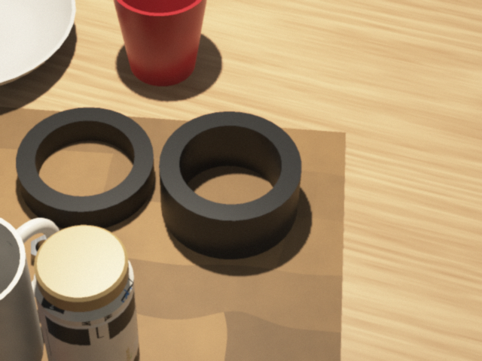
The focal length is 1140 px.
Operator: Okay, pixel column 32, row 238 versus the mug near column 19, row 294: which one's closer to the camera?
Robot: The mug near column 19, row 294.
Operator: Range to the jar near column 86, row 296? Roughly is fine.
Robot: 0.67 meters.
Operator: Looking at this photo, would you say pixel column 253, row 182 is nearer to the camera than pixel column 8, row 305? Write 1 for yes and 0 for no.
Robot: 0
